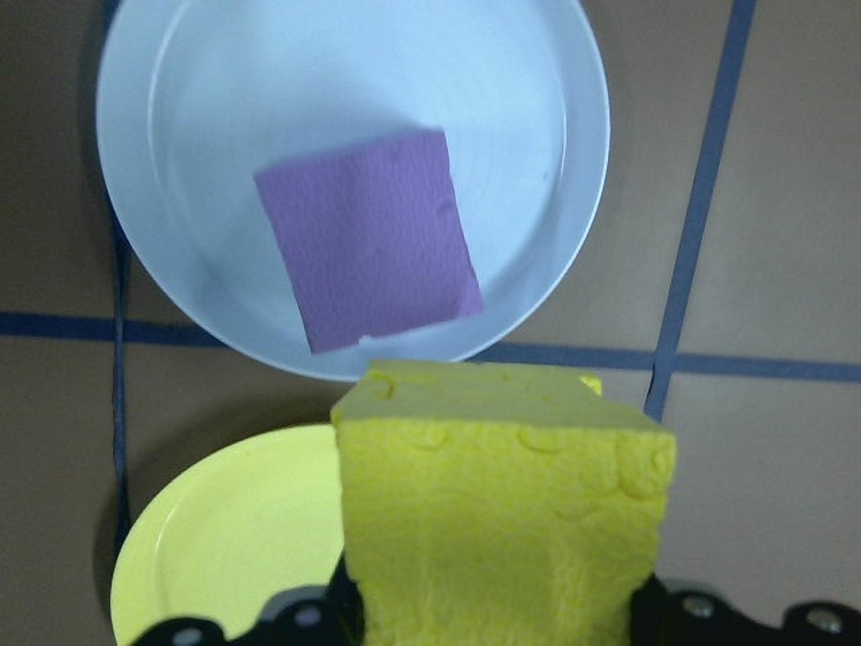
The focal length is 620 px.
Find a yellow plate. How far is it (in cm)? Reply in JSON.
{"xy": [222, 559], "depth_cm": 30.8}
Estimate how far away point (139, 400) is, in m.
0.290
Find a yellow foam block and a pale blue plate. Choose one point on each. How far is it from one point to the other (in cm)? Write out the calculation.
Yellow foam block: at (505, 505), depth ≈ 11.7 cm
Pale blue plate: at (203, 81), depth ≈ 25.5 cm
Difference in the image plane ≈ 17.2 cm
Depth difference = 25.5 - 11.7 = 13.8 cm
Distance = √(difference in the image plane² + depth difference²) = √(17.2² + 13.8²) = 22.1 cm
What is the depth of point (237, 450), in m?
0.285
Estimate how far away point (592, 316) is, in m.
0.306
